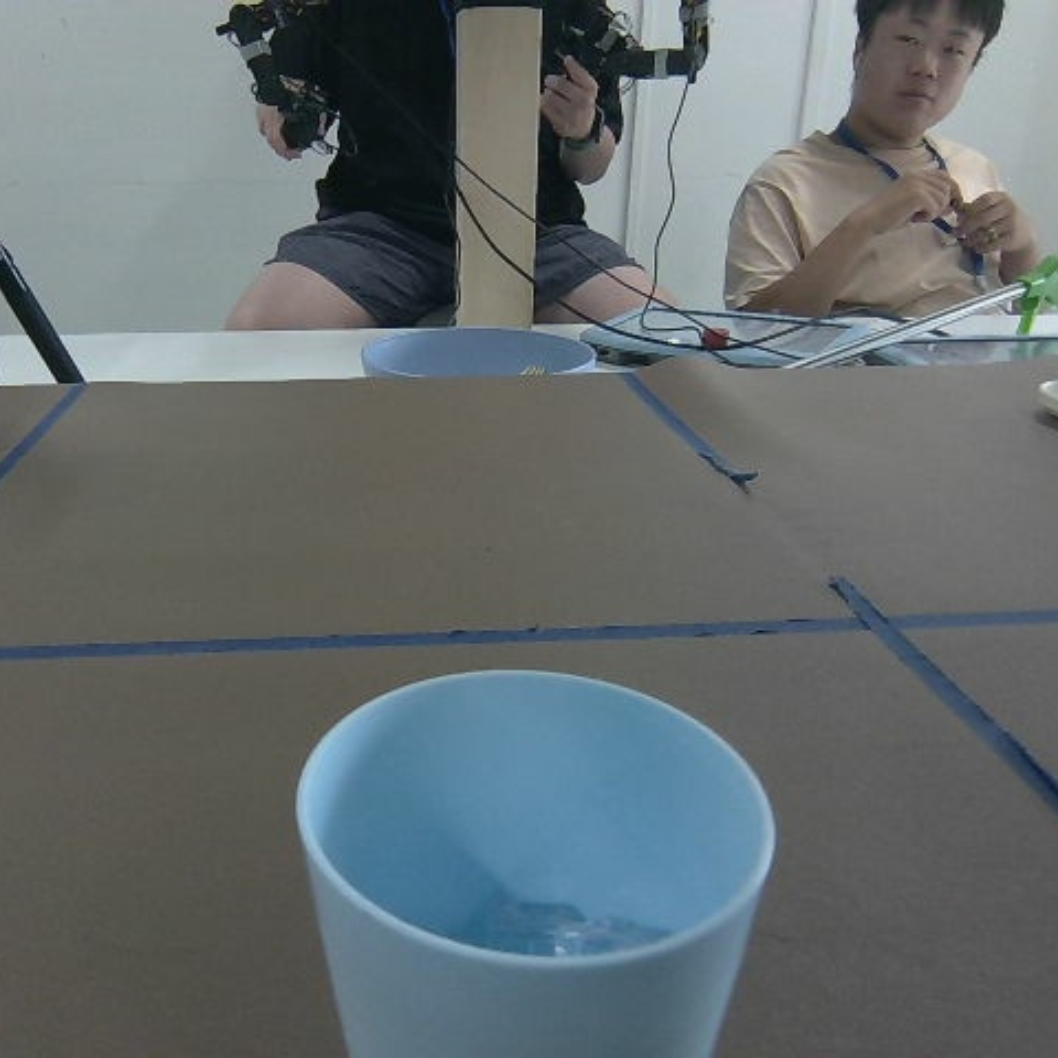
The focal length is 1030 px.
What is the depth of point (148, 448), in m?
0.614
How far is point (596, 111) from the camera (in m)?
1.558
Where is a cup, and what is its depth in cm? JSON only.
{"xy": [536, 847], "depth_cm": 21.0}
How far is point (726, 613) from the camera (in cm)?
40.9
